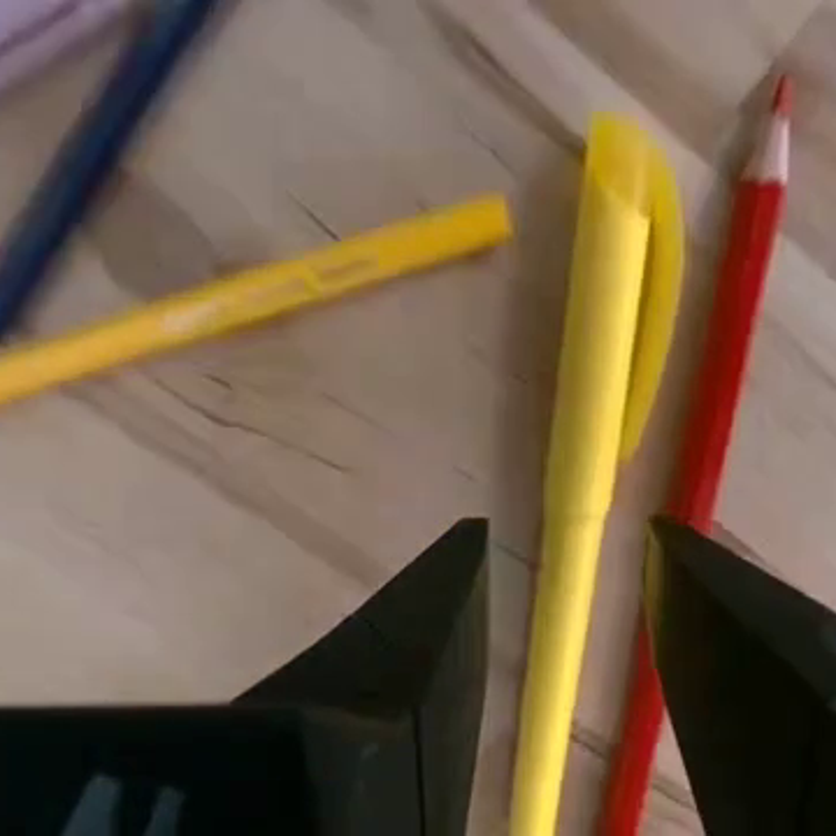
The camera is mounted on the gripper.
**For the TCP to reach the yellow pen at 632,235, what translation is needed in the TCP frame? No need to be exact.**
1 cm right, 4 cm up, 2 cm forward

**Which direction and how far sideways to align the fingertips with the red pencil at 760,186? No need to be exact.**
3 cm right

**At what distance from the camera does the yellow pencil at 265,291 appear? No need to be exact.**
12 cm

**Sideways distance, fingertips to the yellow pencil at 265,291? No need to be exact.**
5 cm left

**up/down in my cam frame to face the yellow pencil at 265,291**
up

**Estimate how much forward motion is left before the fingertips come level with the red pencil at 760,186. No need to be exact.**
3 cm

